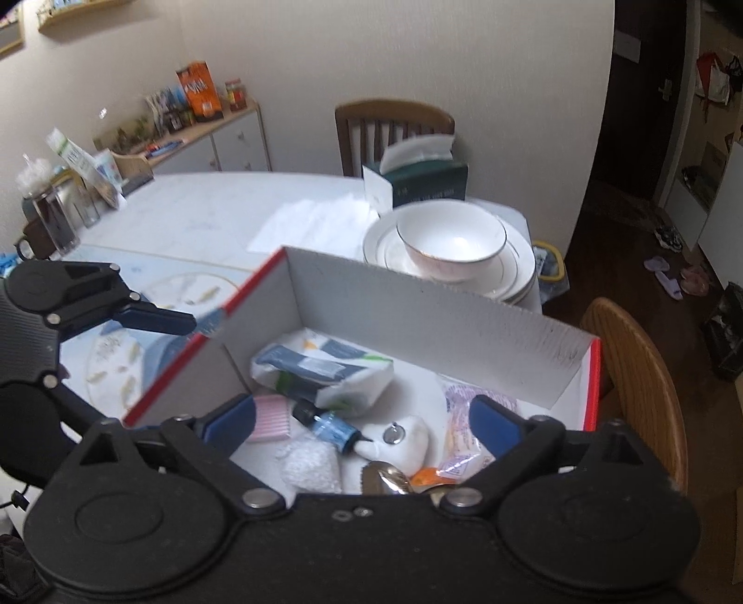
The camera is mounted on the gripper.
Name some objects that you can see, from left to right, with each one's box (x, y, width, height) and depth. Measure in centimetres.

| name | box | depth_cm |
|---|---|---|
| white cardboard box | [124, 248, 476, 249] | 29.4 |
| orange snack bag | [177, 62, 46, 60] | 95.4 |
| white plastic package | [251, 329, 143, 89] | 24.8 |
| white plastic package | [276, 434, 66, 60] | 24.5 |
| small blue bottle | [292, 400, 70, 54] | 27.3 |
| wooden chair | [335, 99, 120, 78] | 100.7 |
| metal spoon | [361, 461, 53, 34] | 21.3 |
| white plate | [363, 206, 159, 94] | 41.1 |
| green tissue box | [363, 159, 105, 49] | 48.9 |
| white bowl | [397, 200, 110, 82] | 37.3 |
| white plastic package | [437, 377, 81, 105] | 22.9 |
| wooden chair | [580, 298, 108, 195] | 27.9 |

